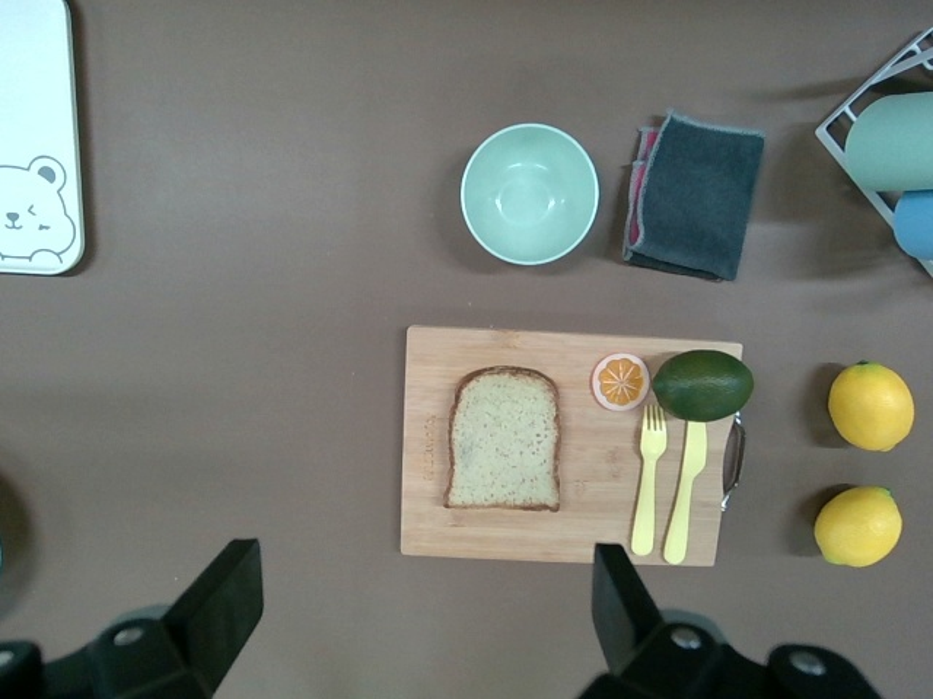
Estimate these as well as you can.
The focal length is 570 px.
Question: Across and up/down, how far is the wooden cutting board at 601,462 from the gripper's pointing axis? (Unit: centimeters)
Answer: You'd move 14.6 centimeters to the right and 9.7 centimeters down.

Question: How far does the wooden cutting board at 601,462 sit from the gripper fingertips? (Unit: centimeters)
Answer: It's 42.9 centimeters.

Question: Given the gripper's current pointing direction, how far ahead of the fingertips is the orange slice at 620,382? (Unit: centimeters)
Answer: 38.4 centimeters.

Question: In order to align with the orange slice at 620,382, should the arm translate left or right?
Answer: Right!

